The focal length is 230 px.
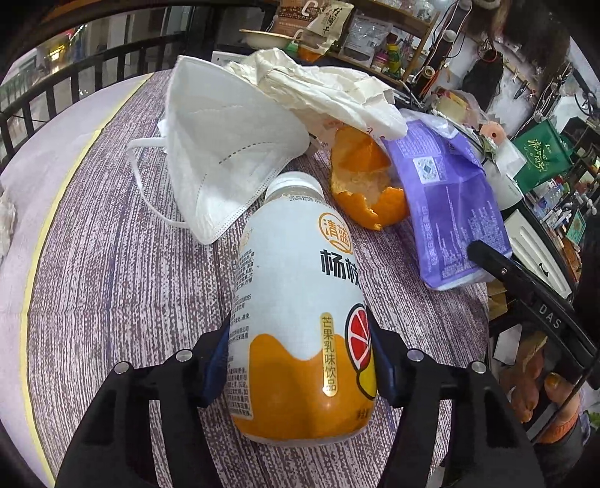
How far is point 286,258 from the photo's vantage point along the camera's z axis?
3.42 inches

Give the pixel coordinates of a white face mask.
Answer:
(225, 149)

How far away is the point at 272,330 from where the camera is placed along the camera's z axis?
0.244 feet

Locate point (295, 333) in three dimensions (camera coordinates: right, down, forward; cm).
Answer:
(-0.2, 2.7, 7.2)

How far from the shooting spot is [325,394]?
2.43 inches

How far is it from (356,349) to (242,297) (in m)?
0.048

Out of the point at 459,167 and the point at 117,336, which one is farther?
the point at 459,167

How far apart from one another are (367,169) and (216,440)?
0.225 metres

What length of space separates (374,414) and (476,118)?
0.948 metres

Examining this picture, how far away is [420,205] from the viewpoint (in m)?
0.158

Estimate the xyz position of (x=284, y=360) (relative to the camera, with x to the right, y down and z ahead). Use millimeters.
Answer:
(-5, 35, 67)

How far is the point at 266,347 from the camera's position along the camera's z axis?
0.235 ft

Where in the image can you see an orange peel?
(364, 183)

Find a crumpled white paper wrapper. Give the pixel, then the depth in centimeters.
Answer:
(319,86), 11.8 centimeters

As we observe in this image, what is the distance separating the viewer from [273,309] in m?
0.078

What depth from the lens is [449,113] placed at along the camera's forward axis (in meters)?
0.510

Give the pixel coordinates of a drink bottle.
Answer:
(300, 319)

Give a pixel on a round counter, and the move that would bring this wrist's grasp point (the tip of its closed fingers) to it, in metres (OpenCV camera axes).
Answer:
(124, 262), offset (-0.119, -0.028, -0.008)

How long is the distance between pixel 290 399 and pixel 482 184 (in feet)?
0.682

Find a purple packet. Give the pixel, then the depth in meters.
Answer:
[450,202], 0.156 meters

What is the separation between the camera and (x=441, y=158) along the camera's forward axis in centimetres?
15.8

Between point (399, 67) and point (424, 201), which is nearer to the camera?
point (424, 201)

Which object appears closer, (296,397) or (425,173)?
(296,397)
